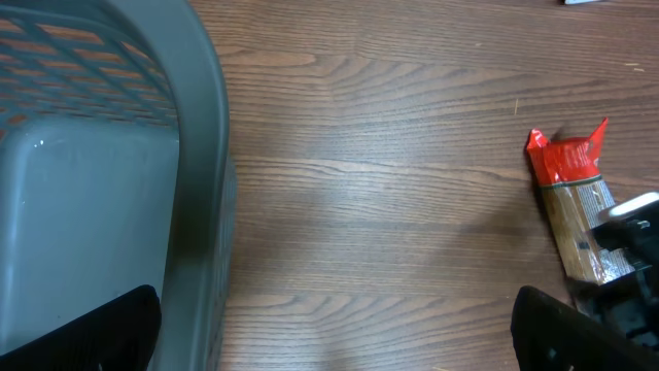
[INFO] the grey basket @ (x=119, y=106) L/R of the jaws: left
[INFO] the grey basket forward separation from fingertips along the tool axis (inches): 8.6
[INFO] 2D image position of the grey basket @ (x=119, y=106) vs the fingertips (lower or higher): higher
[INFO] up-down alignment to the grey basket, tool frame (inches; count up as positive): 0.3
